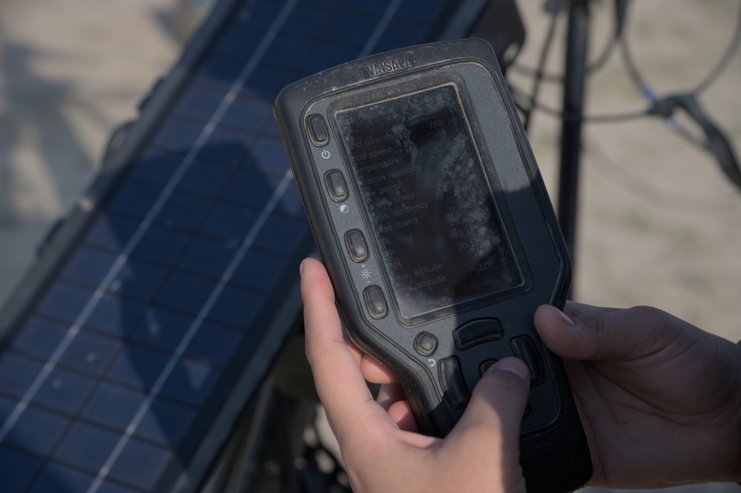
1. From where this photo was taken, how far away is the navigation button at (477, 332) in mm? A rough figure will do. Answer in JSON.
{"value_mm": 494}
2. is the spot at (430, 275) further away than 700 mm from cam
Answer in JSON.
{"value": false}
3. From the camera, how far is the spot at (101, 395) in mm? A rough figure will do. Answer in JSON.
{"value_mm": 564}
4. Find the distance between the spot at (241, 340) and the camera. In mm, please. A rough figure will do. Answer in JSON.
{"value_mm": 567}
